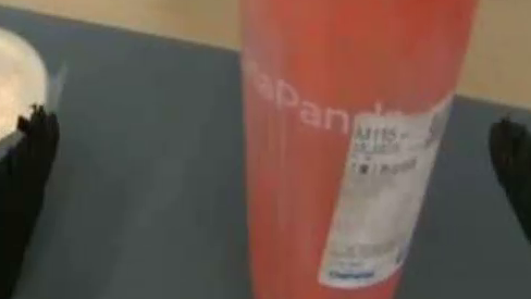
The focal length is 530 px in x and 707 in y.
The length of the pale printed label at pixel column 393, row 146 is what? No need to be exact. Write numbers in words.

fifty-seven millimetres

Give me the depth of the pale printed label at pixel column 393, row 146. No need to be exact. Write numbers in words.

one hundred fifty-six millimetres

